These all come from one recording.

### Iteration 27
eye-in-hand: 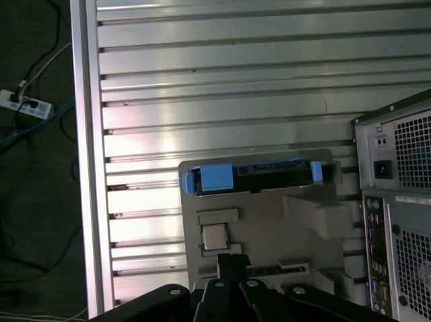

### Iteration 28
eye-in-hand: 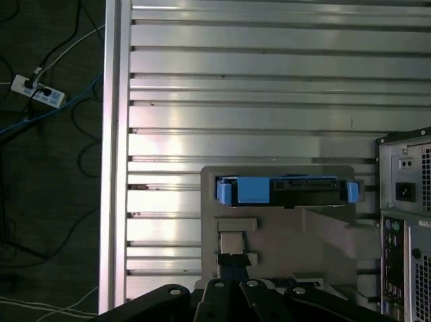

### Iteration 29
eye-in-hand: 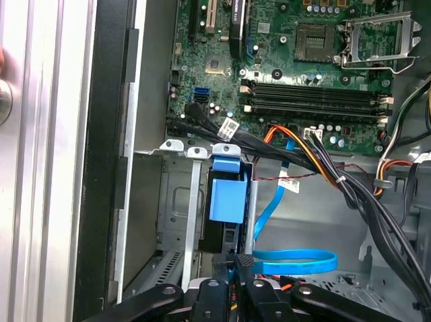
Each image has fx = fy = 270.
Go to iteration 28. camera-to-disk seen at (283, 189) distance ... 22.4 centimeters
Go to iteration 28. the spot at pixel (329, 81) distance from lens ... 38.9 centimeters
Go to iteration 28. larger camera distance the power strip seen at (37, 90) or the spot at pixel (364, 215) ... the power strip seen at (37, 90)
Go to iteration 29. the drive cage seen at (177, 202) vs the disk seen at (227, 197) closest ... the disk
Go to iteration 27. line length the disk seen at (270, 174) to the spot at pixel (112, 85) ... 27.7 centimeters
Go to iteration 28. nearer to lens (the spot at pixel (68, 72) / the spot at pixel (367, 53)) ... the spot at pixel (367, 53)
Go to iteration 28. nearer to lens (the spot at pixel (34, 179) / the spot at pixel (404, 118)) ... the spot at pixel (404, 118)
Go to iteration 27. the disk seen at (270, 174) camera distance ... 22.4 centimeters
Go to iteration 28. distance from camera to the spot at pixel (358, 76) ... 39.0 centimeters
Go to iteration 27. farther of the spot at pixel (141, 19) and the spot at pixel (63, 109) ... the spot at pixel (63, 109)
